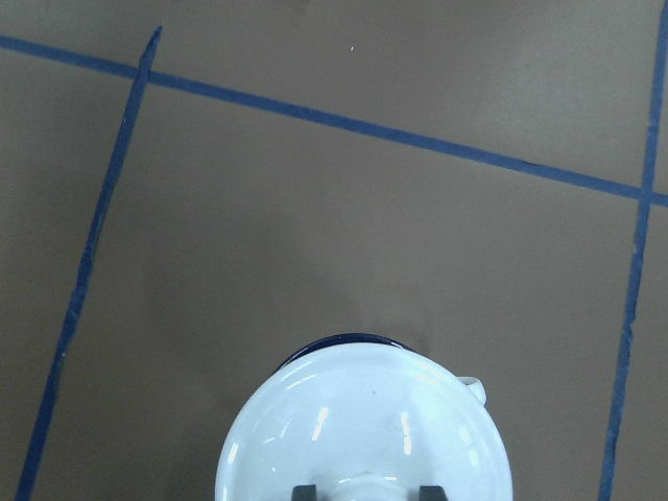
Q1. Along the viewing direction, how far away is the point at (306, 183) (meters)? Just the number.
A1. 0.388

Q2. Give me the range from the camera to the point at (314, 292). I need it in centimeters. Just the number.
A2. 37.6

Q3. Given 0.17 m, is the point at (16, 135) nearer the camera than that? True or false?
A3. False.

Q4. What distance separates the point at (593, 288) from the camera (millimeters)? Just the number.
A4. 392

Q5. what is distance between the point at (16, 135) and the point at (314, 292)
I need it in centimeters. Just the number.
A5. 26.5

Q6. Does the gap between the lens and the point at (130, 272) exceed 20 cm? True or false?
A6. True.

